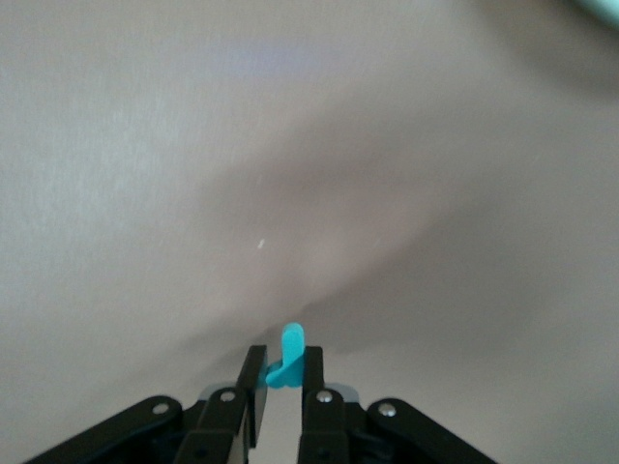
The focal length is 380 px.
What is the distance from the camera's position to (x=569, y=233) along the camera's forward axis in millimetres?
182

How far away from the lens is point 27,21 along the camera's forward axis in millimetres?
144

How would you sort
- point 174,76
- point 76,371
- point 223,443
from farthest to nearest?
point 76,371
point 174,76
point 223,443

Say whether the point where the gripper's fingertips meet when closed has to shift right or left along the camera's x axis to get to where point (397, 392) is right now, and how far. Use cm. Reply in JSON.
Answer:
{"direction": "right", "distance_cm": 5.5}

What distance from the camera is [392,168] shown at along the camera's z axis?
16.8cm

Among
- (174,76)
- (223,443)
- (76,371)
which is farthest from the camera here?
(76,371)

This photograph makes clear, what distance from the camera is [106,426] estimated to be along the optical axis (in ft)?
0.337

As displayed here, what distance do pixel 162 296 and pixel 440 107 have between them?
0.151 metres

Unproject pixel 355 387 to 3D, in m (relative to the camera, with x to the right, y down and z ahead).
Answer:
(0.022, 0.078, 0.189)

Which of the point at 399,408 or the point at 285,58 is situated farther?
the point at 285,58

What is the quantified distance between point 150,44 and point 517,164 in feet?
0.552

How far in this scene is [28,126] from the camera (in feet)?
0.498

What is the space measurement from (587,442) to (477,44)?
22.1 centimetres

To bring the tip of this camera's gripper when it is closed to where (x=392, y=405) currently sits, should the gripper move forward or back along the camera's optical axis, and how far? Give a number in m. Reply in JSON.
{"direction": "back", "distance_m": 0.055}

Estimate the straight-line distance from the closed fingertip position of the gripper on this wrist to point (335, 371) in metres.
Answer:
0.033

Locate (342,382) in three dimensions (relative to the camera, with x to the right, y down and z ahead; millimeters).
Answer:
(16, 75, 188)

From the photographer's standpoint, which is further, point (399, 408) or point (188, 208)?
point (188, 208)

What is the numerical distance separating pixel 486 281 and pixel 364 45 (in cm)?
12.4

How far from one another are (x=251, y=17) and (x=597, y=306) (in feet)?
0.712

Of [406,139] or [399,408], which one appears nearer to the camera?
[399,408]

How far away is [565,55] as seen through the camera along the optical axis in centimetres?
16.3

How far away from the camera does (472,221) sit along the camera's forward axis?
0.176 meters

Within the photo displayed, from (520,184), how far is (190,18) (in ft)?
0.532

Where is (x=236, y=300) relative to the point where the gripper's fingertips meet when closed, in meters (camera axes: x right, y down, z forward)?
(-0.024, -0.029, 0.010)

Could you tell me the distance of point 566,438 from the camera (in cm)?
20.7

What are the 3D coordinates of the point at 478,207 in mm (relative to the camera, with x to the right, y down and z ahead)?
(78, -12, 175)

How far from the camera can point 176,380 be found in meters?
0.180
